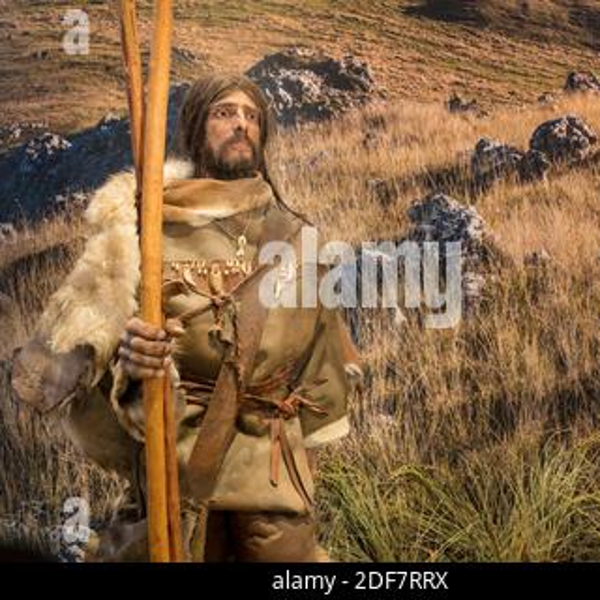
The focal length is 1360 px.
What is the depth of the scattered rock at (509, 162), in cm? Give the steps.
Opposite edges: (470, 158), (543, 176)
True size ≈ 24.2 cm
Size in pixels = √((543 − 470)² + (176 − 158)²) = 75 px
Distance from the camera = focal length × true size ÷ size in pixels = 1360 × 24.2 ÷ 75 = 438.8 cm
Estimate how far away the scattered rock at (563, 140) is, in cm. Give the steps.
Opposite edges: (529, 138), (597, 138)
True size ≈ 21.7 cm
Size in pixels = 597 − 529 = 68 px
Distance from the camera = focal length × true size ÷ size in pixels = 1360 × 21.7 ÷ 68 = 434.0 cm
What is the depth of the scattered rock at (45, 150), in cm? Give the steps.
Opposite edges: (19, 167), (71, 142)
True size ≈ 19.0 cm
Size in pixels = √((71 − 19)² + (167 − 142)²) = 58 px
Distance from the camera = focal length × true size ÷ size in pixels = 1360 × 19.0 ÷ 58 = 445.5 cm
